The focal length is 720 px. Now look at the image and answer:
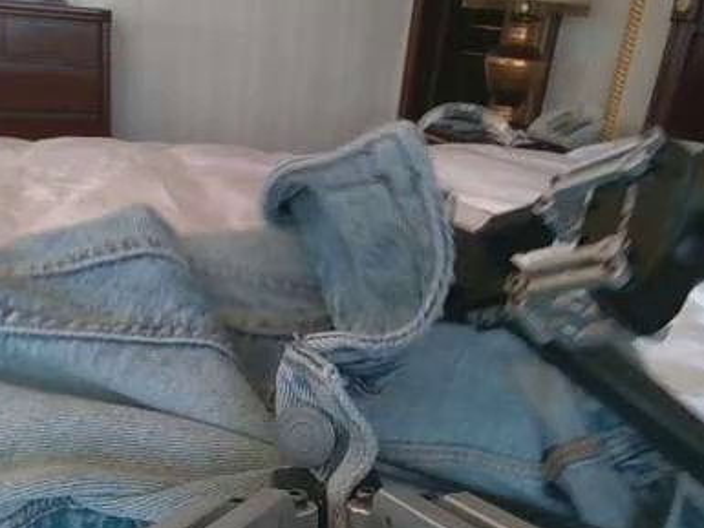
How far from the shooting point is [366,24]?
3816 millimetres

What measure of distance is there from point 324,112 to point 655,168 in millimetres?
3654

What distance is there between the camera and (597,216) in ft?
1.050

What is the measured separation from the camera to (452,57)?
390.3 centimetres

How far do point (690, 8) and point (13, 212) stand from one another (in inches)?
79.53

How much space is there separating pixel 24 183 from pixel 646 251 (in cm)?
112.1

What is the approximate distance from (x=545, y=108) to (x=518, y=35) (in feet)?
1.139

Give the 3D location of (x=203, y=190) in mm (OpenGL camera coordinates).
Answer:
(-260, 128, -1257)

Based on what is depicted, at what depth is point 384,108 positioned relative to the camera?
400.4 cm

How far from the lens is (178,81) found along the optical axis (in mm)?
3515

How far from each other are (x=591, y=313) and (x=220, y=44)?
3.507 m

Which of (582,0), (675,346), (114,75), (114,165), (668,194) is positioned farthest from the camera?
(114,75)

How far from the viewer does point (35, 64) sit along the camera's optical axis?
279.2 cm

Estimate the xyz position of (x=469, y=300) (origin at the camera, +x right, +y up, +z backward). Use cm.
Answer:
(5.4, -1.7, -34.2)

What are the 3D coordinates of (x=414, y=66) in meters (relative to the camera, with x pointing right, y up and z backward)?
(0.314, 1.020, -3.866)

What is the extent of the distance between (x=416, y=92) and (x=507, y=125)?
1298 millimetres

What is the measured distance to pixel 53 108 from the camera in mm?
2865

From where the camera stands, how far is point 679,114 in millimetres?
2300

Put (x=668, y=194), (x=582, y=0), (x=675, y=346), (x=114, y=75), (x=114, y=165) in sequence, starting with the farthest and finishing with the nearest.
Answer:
1. (x=114, y=75)
2. (x=582, y=0)
3. (x=114, y=165)
4. (x=675, y=346)
5. (x=668, y=194)

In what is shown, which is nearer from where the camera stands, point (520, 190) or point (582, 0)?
point (520, 190)

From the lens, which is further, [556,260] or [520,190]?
[520,190]

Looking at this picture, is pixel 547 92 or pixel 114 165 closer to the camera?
pixel 114 165

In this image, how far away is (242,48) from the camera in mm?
3592
